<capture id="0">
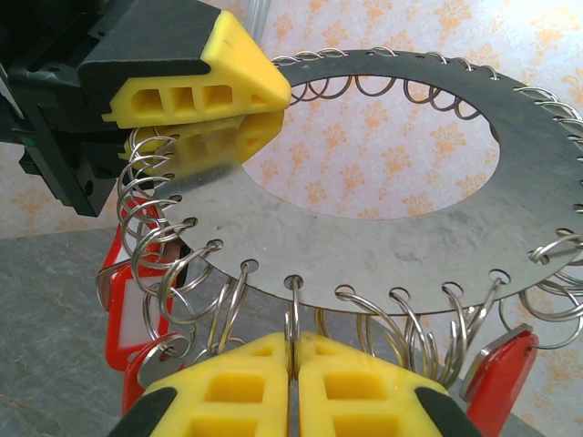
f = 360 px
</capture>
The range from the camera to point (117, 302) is 12.1 cm.
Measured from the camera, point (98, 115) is 11.5 cm away.
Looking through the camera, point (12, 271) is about 50.6 cm away.
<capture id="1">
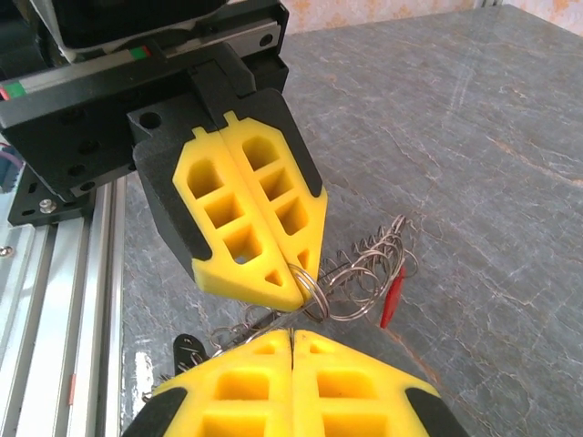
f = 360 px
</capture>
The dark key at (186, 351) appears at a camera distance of 23.4 cm.
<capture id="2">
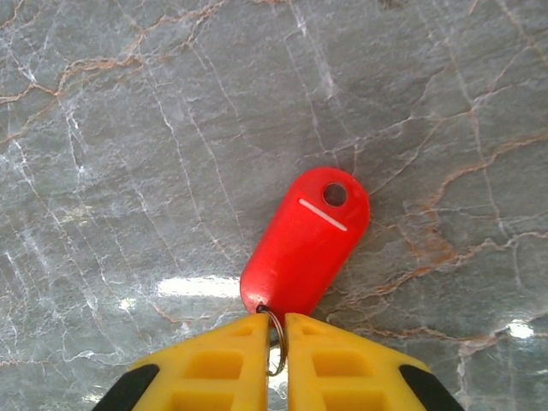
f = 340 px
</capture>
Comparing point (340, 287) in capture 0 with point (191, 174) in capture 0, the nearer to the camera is point (340, 287) in capture 0.
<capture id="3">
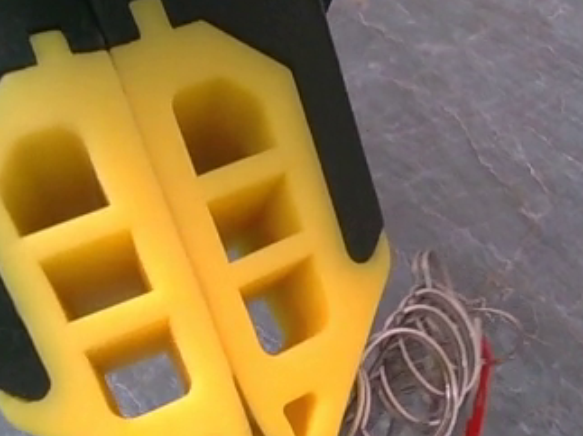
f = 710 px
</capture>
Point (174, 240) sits 8.4 cm from the camera.
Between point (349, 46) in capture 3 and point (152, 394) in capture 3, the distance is 27.5 cm.
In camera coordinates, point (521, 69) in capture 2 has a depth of 7.1 cm.
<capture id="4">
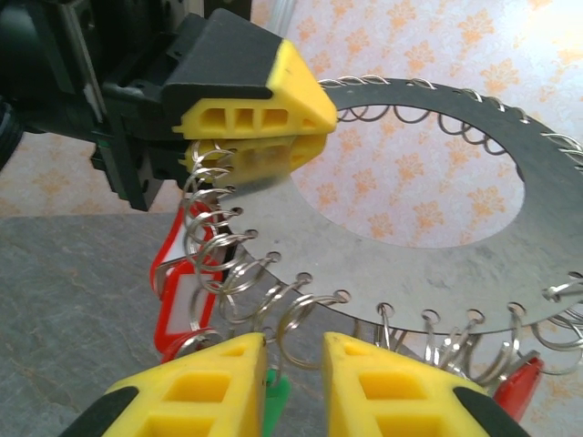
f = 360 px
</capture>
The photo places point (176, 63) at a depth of 13.7 cm.
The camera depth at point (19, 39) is 12.6 cm.
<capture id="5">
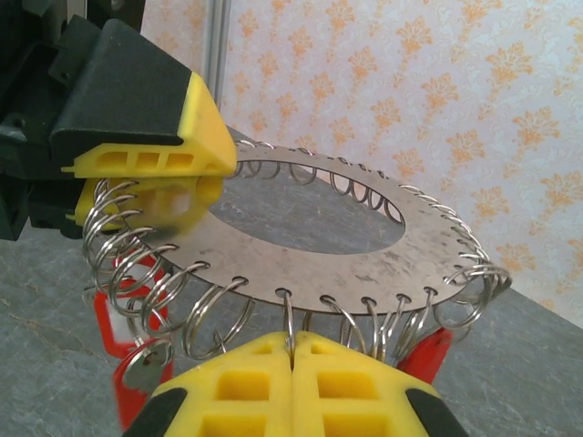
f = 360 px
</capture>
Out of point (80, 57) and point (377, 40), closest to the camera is point (80, 57).
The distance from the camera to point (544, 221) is 50.8 cm.
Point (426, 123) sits 57.3 cm from the camera.
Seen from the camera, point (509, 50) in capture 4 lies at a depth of 54.5 cm.
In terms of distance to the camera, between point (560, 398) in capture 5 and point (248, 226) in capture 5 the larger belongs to point (248, 226) in capture 5.
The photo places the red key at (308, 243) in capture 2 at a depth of 8.3 cm.
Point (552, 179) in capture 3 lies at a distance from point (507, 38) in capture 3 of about 13.6 cm.
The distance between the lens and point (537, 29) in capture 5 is 45.2 cm.
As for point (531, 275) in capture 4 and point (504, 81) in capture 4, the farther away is point (504, 81) in capture 4.
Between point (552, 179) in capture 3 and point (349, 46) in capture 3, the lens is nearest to point (552, 179) in capture 3.
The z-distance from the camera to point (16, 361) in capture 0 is 38.0 cm.
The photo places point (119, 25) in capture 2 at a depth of 9.1 cm.
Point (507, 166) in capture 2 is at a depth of 7.6 cm.
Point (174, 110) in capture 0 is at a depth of 12.0 cm.
